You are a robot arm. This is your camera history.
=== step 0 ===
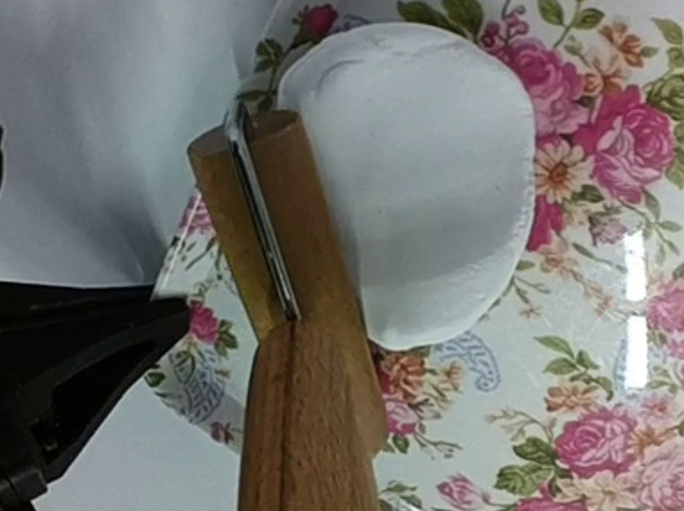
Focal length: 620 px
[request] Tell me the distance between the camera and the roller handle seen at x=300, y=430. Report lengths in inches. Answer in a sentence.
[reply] The depth of the roller handle seen at x=300, y=430 is 4.3 inches.
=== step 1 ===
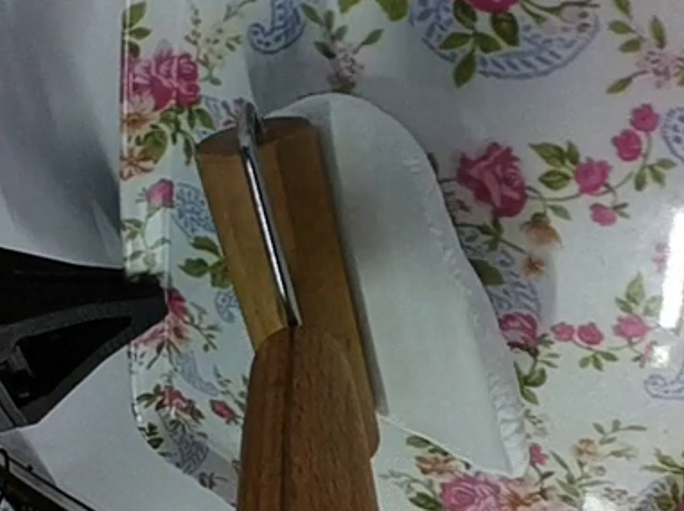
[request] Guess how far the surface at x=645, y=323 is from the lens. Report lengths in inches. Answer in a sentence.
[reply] The camera's distance to the surface at x=645, y=323 comes out to 5.8 inches.
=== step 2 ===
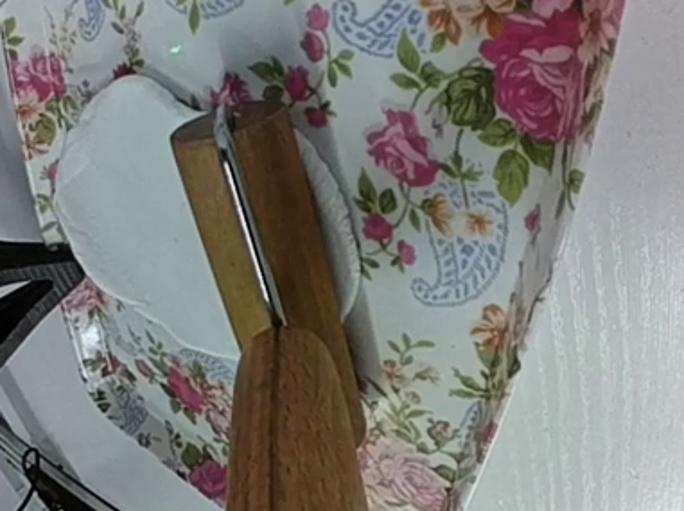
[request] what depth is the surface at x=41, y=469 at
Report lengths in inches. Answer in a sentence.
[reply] The surface at x=41, y=469 is at a depth of 21.3 inches.
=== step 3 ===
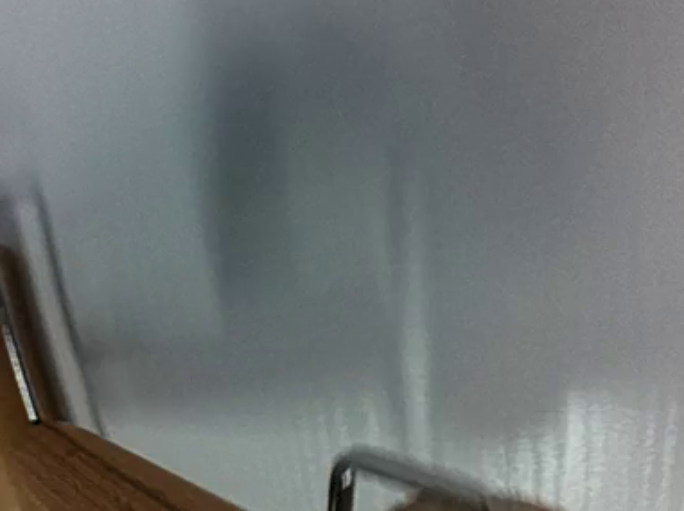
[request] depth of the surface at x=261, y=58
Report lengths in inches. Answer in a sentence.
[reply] The scene depth at the surface at x=261, y=58 is 4.6 inches.
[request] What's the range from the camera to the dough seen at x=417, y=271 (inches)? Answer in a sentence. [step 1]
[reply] The range from the camera to the dough seen at x=417, y=271 is 6.5 inches.
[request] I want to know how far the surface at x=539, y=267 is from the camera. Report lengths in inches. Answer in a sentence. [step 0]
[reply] As far as I can tell, the surface at x=539, y=267 is 7.0 inches from the camera.
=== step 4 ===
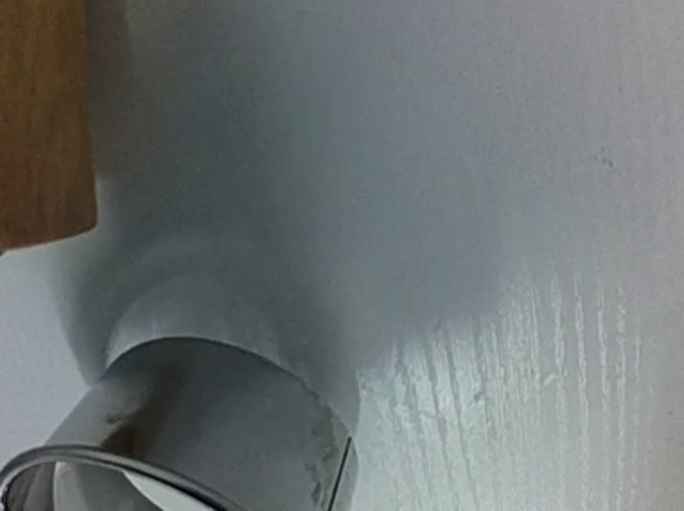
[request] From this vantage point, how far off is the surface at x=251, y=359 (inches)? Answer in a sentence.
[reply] From the lens, the surface at x=251, y=359 is about 4.2 inches away.
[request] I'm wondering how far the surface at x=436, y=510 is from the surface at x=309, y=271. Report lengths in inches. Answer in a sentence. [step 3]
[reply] Going straight from the surface at x=309, y=271 to the surface at x=436, y=510 covers 2.3 inches.
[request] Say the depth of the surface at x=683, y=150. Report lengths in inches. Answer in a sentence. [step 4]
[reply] The surface at x=683, y=150 lies at roughly 3.7 inches from the camera.
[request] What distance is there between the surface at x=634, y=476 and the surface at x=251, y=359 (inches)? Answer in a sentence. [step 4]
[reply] The surface at x=634, y=476 and the surface at x=251, y=359 sit about 3.5 inches from each other.
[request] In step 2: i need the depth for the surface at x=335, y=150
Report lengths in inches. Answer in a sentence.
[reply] Seen from the camera, the surface at x=335, y=150 lies at a depth of 5.7 inches.
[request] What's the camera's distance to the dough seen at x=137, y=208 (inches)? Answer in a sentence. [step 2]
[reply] The distance from the camera to the dough seen at x=137, y=208 is 7.3 inches.
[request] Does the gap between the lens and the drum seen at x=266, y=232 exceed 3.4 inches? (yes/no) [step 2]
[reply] yes
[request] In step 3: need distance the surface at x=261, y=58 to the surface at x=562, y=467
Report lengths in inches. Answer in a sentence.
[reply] The 3D distance between the surface at x=261, y=58 and the surface at x=562, y=467 comes to 4.1 inches.
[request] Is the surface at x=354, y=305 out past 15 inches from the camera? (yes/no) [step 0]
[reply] no
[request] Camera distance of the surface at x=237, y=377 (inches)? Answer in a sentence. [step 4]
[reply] The distance from the camera to the surface at x=237, y=377 is 4.0 inches.
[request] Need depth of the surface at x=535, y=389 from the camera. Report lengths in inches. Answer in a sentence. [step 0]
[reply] The range from the camera to the surface at x=535, y=389 is 7.5 inches.
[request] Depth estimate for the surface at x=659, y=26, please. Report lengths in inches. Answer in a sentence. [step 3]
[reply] The surface at x=659, y=26 appears at a camera distance of 3.6 inches.
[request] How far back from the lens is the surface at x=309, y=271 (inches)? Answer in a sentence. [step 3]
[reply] The surface at x=309, y=271 is at a depth of 5.0 inches.
